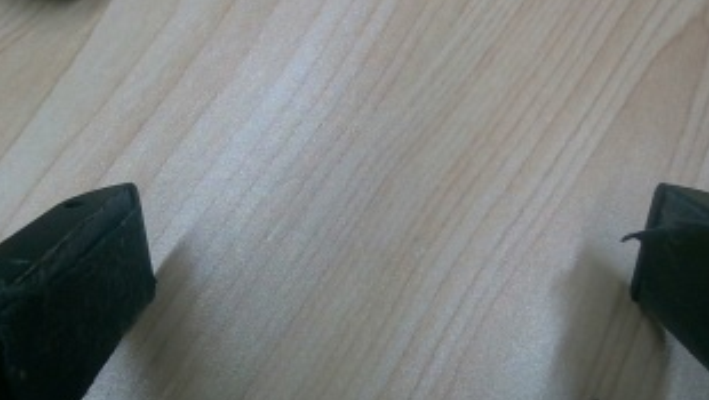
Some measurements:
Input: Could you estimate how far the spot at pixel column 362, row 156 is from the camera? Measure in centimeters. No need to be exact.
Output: 11 cm
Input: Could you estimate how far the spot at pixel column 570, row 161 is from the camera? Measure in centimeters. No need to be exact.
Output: 11 cm
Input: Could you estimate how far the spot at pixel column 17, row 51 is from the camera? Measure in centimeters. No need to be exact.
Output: 12 cm
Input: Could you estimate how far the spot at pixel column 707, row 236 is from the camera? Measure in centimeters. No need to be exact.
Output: 7 cm
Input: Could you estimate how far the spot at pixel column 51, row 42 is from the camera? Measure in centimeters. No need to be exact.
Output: 12 cm
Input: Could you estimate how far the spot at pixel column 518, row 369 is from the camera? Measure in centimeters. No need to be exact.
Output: 9 cm
